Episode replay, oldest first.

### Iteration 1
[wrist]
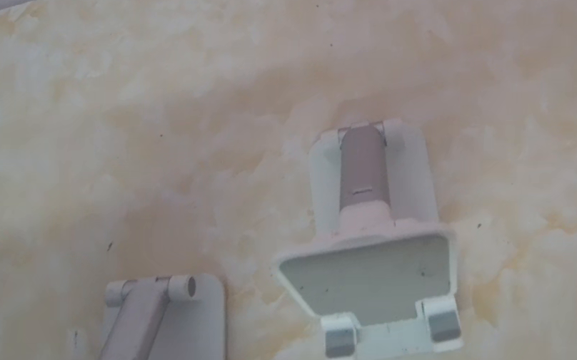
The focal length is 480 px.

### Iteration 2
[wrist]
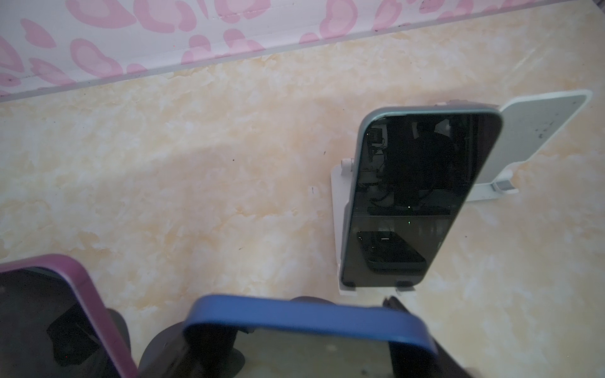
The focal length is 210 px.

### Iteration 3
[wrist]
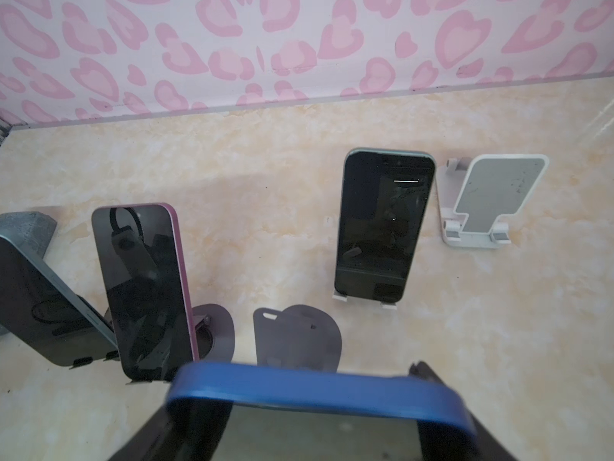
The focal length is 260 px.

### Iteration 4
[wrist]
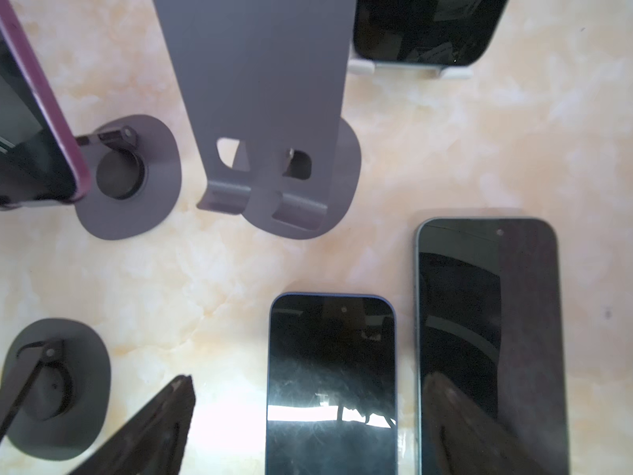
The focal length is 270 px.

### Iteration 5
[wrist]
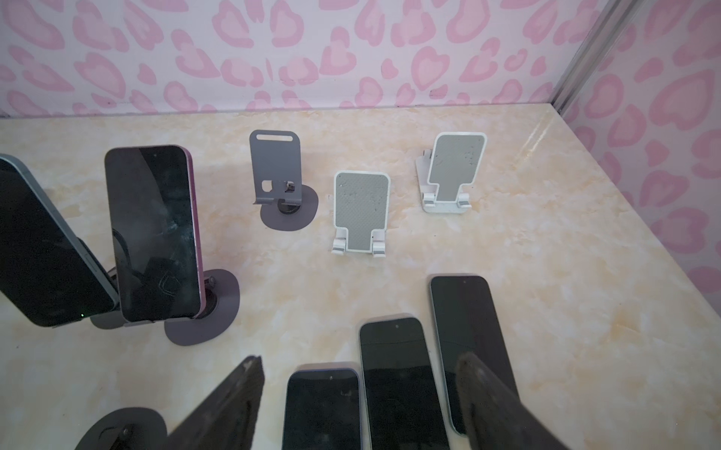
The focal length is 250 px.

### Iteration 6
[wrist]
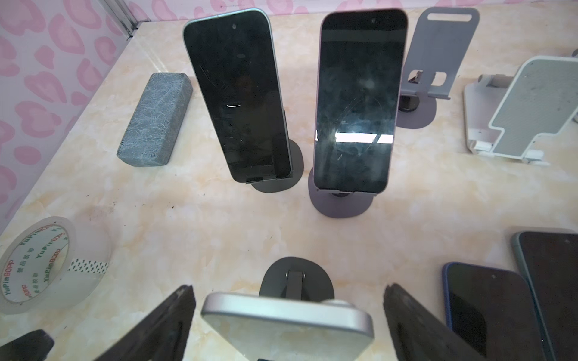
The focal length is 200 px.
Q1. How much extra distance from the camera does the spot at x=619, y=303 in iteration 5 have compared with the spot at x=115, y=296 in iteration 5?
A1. 5.7 centimeters more distance.

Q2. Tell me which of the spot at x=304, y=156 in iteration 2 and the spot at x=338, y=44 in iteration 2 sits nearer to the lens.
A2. The spot at x=304, y=156 in iteration 2, it seems.

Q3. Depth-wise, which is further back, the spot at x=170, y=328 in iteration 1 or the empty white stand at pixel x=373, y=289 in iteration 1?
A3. The spot at x=170, y=328 in iteration 1, by depth.

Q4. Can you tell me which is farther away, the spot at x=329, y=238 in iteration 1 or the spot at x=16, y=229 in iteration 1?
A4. The spot at x=16, y=229 in iteration 1 sits farther back.

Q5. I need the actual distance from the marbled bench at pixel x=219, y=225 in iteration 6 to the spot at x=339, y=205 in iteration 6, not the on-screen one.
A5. roughly 15.7 centimeters

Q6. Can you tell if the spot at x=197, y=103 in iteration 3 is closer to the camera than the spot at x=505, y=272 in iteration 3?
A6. No.

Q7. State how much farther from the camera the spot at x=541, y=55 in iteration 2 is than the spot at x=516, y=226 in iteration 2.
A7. The spot at x=541, y=55 in iteration 2 is 6.9 centimeters farther back.

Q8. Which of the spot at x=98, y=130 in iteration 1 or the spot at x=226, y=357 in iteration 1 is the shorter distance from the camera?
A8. The spot at x=226, y=357 in iteration 1, I think.

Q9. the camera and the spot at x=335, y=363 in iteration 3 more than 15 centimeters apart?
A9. Yes.

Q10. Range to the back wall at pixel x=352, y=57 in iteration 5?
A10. It's about 47.0 centimeters away.

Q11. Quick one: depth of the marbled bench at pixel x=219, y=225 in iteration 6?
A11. Close to 26.7 centimeters.

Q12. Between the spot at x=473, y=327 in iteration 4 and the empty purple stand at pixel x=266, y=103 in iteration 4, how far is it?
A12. Around 14.3 centimeters.

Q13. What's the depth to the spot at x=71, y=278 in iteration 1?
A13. Estimated at 30.2 centimeters.

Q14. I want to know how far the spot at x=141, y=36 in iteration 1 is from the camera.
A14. 32.5 centimeters, roughly.

